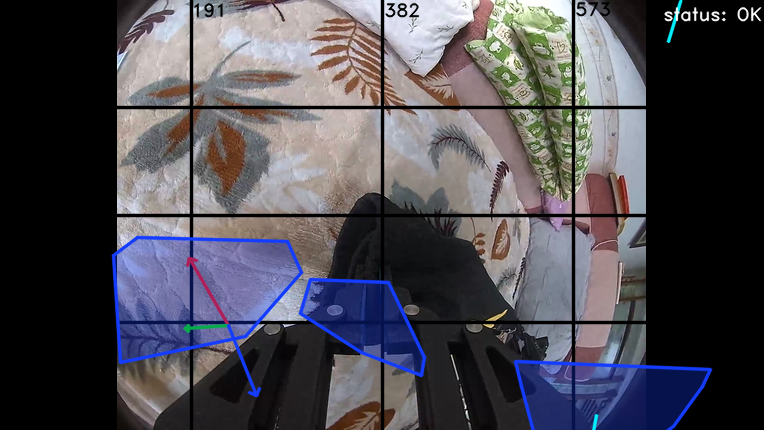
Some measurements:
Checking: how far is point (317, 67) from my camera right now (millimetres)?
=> 155 mm.
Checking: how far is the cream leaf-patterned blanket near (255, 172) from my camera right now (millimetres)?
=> 121 mm.
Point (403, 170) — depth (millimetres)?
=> 221 mm.
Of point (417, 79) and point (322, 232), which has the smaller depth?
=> Point (322, 232).
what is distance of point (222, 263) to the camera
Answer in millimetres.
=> 100 mm.
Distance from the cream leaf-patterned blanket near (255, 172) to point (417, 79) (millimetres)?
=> 277 mm.
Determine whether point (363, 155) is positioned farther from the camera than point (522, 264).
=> No.
